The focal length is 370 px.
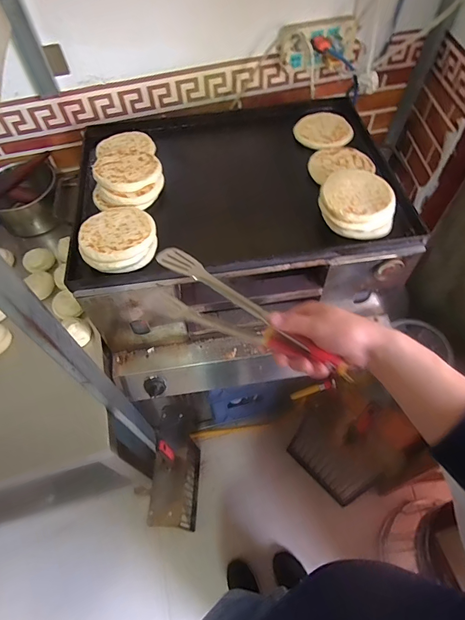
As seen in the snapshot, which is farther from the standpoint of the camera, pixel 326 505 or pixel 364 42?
pixel 326 505

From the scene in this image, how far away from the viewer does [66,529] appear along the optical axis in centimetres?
135.5

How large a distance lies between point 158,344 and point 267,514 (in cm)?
99.2

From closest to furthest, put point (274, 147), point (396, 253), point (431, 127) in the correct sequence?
1. point (396, 253)
2. point (274, 147)
3. point (431, 127)

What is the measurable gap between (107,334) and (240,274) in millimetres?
339

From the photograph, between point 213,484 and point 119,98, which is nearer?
point 119,98

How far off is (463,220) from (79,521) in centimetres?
161.4

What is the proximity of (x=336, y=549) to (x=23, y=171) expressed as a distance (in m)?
1.60

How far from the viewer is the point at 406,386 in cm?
42.4

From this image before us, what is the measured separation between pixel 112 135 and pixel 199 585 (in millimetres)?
1474

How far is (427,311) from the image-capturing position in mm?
1224

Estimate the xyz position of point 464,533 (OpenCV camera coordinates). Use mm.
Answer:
(419, 404, 674)

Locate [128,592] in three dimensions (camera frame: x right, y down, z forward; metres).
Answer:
(-0.363, 0.989, 1.307)

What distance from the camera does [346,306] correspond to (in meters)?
0.85

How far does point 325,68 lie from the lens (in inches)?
38.28

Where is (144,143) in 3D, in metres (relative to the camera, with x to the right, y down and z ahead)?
(-0.210, -0.396, 0.888)

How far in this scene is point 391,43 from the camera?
39.00 inches

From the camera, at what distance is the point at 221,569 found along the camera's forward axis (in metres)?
1.36

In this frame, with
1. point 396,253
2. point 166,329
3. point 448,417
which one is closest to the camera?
point 448,417

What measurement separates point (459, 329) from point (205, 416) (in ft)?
3.31

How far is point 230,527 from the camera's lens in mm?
1326

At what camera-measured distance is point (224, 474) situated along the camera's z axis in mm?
1523

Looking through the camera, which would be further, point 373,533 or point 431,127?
point 373,533
